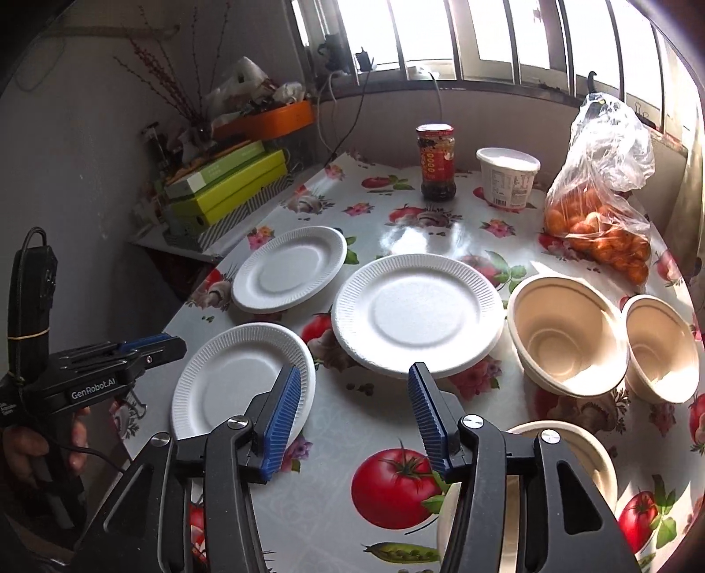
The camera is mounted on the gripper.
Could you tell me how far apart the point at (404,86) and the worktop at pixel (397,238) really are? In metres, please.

around 0.467 m

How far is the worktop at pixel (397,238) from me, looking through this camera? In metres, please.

around 0.388 m

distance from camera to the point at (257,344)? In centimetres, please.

around 29.2 cm

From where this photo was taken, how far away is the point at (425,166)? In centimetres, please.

around 42.1 cm

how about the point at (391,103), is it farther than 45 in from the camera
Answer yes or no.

no

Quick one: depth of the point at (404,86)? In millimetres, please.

around 516 mm

